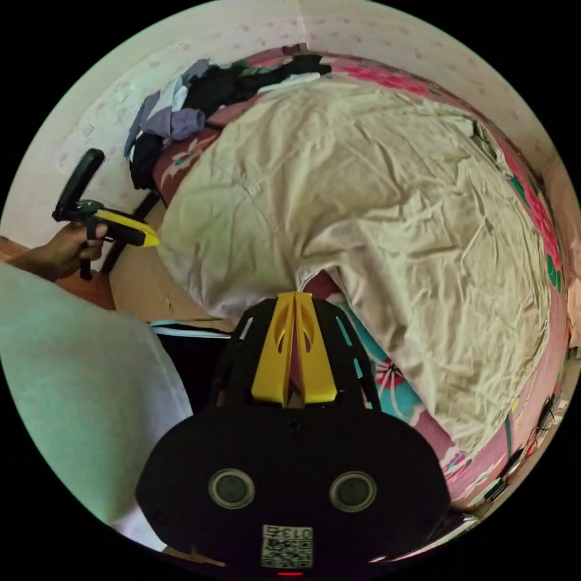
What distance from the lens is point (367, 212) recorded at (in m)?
0.166

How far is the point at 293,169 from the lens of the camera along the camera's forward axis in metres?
0.186

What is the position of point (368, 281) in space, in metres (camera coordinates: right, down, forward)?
(0.073, -0.015, 0.154)

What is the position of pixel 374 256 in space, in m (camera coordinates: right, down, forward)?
(0.078, -0.038, 0.148)

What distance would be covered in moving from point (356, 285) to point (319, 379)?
11.2 cm

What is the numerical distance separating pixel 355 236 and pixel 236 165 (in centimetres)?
20.4

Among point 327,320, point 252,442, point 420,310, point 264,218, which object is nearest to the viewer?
point 252,442

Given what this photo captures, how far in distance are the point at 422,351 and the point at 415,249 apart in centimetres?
11.0

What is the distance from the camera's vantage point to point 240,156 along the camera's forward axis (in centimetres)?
20.1

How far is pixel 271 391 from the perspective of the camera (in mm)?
60

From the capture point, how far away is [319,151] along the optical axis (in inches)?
7.44

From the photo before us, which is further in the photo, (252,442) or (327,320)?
(327,320)

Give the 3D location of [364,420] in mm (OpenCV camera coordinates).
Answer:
(24, 41, 45)

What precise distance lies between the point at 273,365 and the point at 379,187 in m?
0.225

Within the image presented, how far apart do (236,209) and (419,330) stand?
0.258m

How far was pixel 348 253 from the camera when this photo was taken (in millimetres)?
160

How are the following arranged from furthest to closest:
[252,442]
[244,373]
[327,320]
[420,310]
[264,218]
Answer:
[264,218] → [420,310] → [327,320] → [244,373] → [252,442]

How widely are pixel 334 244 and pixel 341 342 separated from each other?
11.6 centimetres

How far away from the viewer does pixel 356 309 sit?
15.5 cm

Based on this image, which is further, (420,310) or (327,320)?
(420,310)

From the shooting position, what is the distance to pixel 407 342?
0.454ft

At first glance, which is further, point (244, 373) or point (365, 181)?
point (365, 181)

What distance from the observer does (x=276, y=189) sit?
0.620ft
